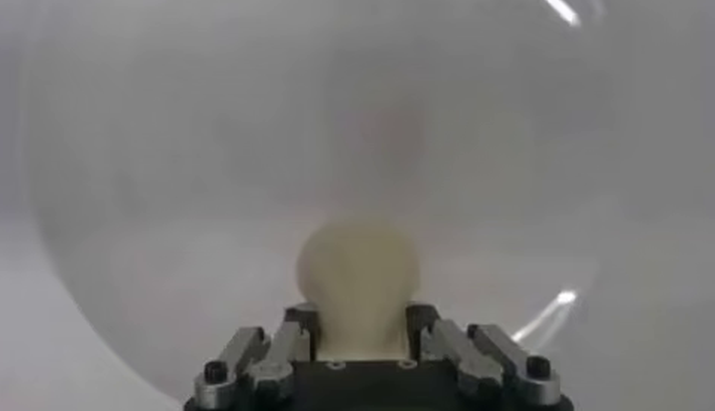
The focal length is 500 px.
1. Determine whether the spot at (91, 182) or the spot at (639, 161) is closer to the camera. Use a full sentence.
For the spot at (91, 182) versus the spot at (639, 161), closer to the camera is the spot at (91, 182).
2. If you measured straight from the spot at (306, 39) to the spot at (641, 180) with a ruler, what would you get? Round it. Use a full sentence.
Going straight from the spot at (306, 39) to the spot at (641, 180) covers 0.23 m.
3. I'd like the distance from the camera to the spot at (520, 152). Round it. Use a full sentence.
The picture puts the spot at (520, 152) at a depth of 0.30 m.
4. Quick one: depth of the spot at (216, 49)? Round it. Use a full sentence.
The estimated depth of the spot at (216, 49) from the camera is 0.26 m.
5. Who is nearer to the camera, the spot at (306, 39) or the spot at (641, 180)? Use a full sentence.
When the spot at (306, 39) and the spot at (641, 180) are compared by distance to the camera, the closer is the spot at (306, 39).
